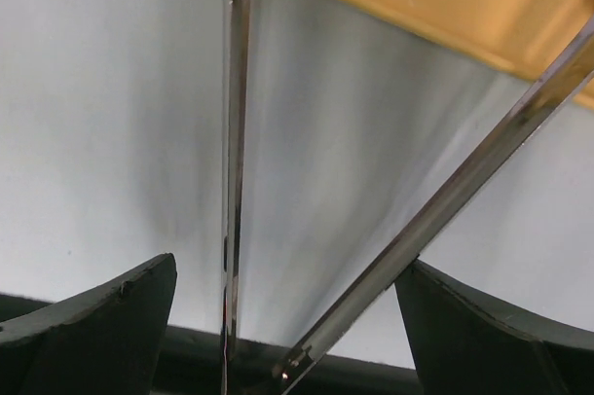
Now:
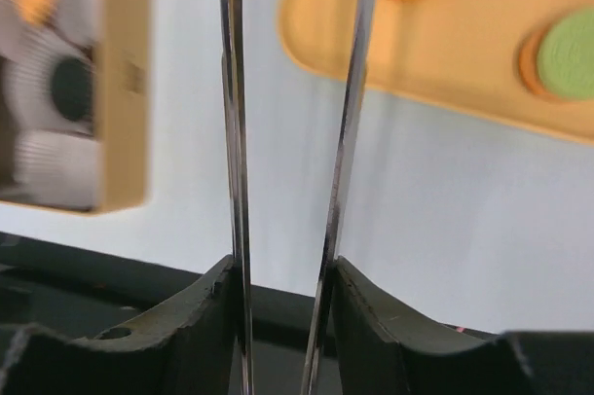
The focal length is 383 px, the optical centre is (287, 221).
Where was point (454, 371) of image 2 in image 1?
on the gripper
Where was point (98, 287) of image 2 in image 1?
out of view
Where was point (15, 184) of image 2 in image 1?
out of view
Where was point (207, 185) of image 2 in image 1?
[6, 152]
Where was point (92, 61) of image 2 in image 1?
out of view
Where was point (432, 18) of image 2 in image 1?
out of view
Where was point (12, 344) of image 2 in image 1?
on the gripper
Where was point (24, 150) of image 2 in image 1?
out of view
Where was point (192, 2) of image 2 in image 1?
out of view
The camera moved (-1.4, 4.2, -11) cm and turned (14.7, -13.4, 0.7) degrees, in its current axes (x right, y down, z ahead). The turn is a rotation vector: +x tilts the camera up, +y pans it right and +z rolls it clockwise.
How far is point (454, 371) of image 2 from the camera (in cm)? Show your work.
Same point in image 1: it moves with the camera, so can't triangulate
Depth by eye ≈ 3.3 cm
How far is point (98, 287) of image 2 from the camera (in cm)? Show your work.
Same point in image 1: out of view, so can't triangulate
Depth by eye ≈ 33.0 cm
